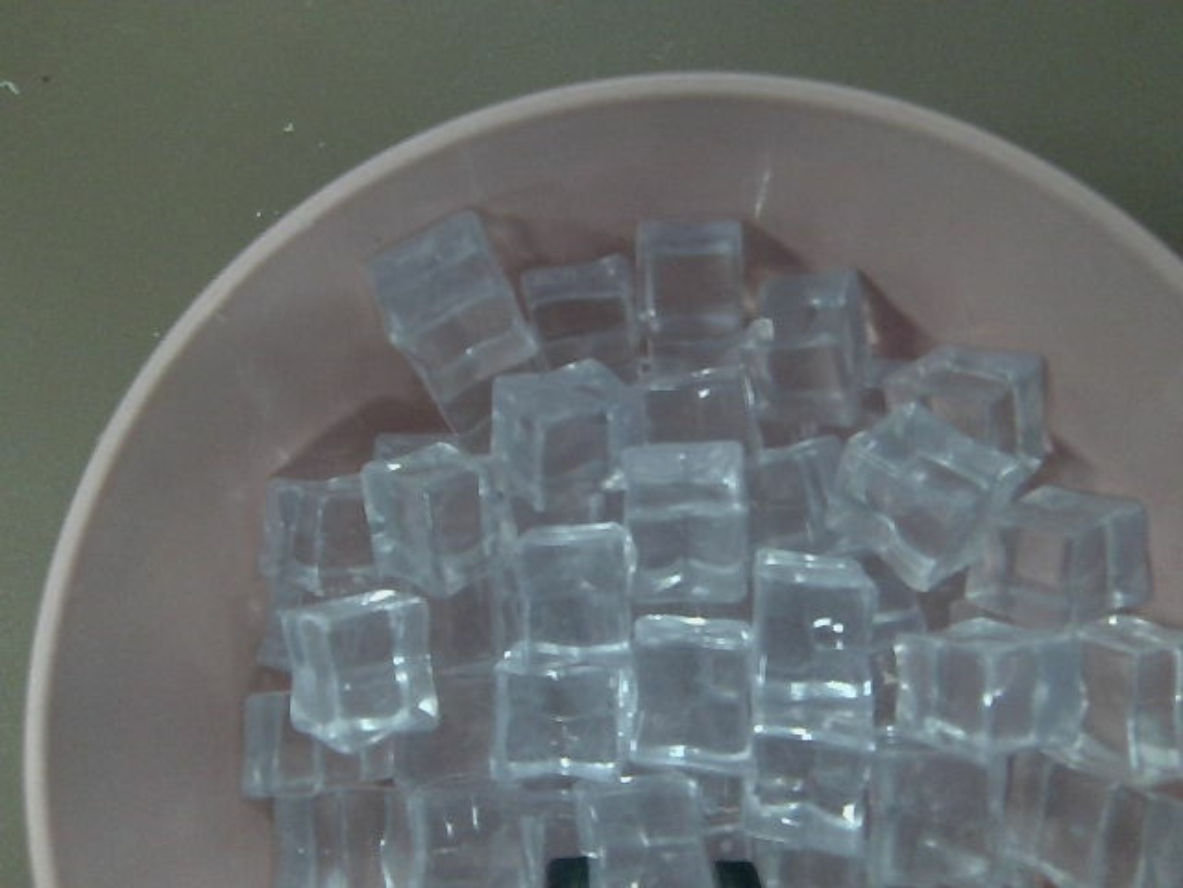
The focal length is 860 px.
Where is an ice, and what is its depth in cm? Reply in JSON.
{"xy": [363, 689], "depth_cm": 15.9}
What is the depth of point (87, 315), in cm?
23.7
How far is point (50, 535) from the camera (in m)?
0.234
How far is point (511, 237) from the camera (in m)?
0.161
